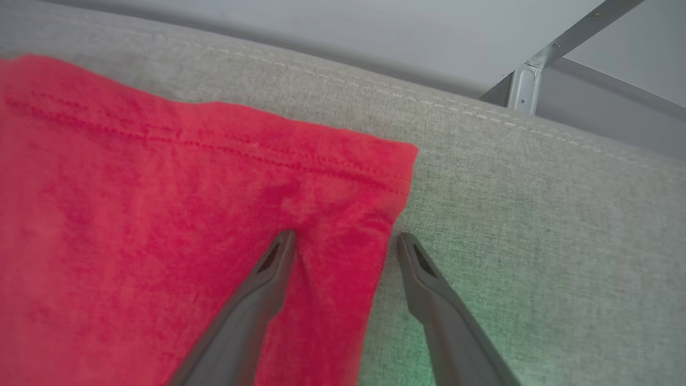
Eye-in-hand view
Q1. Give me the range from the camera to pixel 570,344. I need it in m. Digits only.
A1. 0.112

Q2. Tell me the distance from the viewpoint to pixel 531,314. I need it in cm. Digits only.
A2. 11.1

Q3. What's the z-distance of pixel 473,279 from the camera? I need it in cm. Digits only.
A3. 10.7

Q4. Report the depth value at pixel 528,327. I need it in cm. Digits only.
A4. 11.0

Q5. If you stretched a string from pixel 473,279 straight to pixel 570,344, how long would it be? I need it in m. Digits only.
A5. 0.057

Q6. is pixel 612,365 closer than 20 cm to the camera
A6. yes

